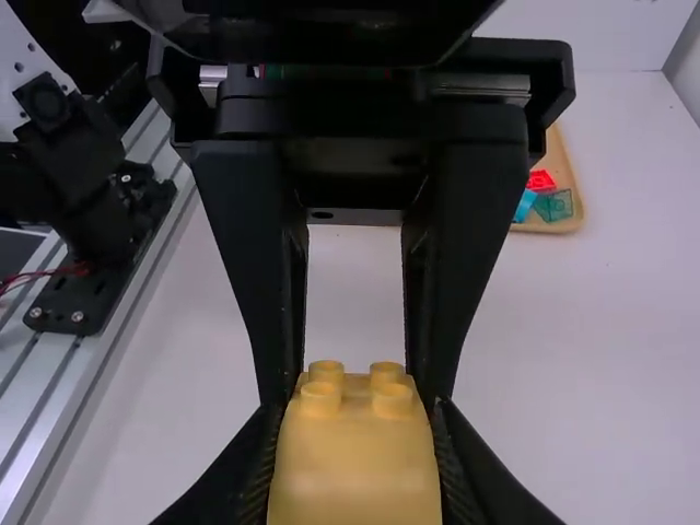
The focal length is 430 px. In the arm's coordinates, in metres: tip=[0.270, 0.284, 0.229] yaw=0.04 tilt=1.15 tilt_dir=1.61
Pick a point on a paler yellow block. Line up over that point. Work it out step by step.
Paler yellow block: at (356, 464)
Spot straight below the gripper: (354, 424)
Offset right in the image: about 0.001 m
Offset up in the image: about -0.011 m
Image right, in the arm's axes = (cos(yaw), sin(yaw)) = (cos(0.04), sin(0.04)) = (0.999, 0.040)
Image up, in the arm's axes = (-sin(yaw), cos(yaw)) = (-0.040, 0.999)
Move = offset right * image right + offset up * image up = 0.001 * (0.999, 0.040) + (-0.011) * (-0.040, 0.999) = (0.001, -0.011) m
Target = tip + move = (0.270, 0.284) + (0.001, -0.011) = (0.271, 0.273) m
Distance to move = sqrt(0.001^2 + (-0.011)^2) = 0.011 m
Lined up before the move (within 0.02 m)? 0.011 < 0.02, so yes
